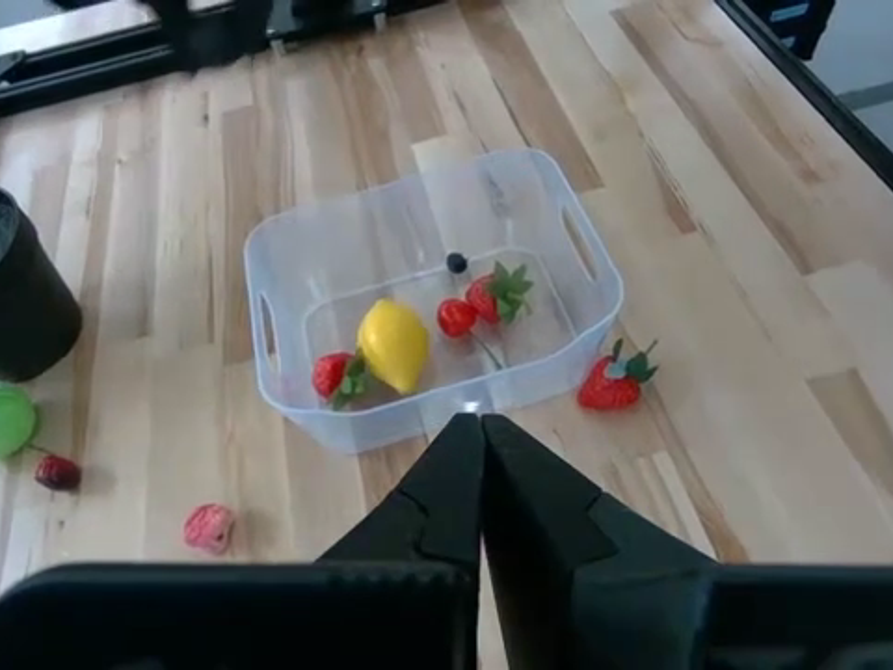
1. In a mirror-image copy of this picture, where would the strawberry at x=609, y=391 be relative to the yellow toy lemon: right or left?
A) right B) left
B
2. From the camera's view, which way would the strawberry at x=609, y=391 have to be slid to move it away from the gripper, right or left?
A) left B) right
B
